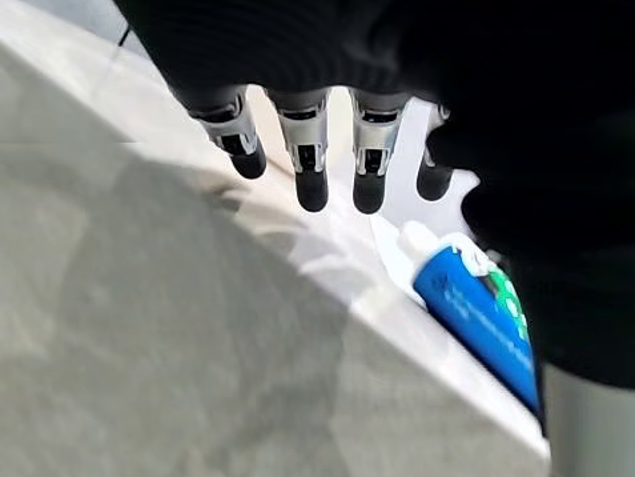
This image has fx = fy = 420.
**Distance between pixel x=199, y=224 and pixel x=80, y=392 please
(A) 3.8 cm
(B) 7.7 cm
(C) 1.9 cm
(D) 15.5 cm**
B

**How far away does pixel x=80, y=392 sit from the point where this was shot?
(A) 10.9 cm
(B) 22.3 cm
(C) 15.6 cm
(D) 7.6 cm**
C

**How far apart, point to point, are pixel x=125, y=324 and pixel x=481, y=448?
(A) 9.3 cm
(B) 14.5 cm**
B

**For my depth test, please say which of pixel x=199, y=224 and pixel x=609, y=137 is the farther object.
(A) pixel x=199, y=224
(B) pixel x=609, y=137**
A

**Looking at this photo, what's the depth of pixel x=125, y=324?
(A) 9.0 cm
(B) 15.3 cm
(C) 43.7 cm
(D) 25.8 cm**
B

